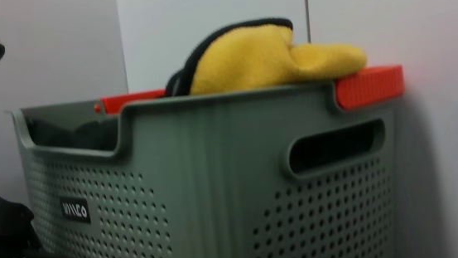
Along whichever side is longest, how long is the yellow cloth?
0.117 m.
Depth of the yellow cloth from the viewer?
0.336 m.
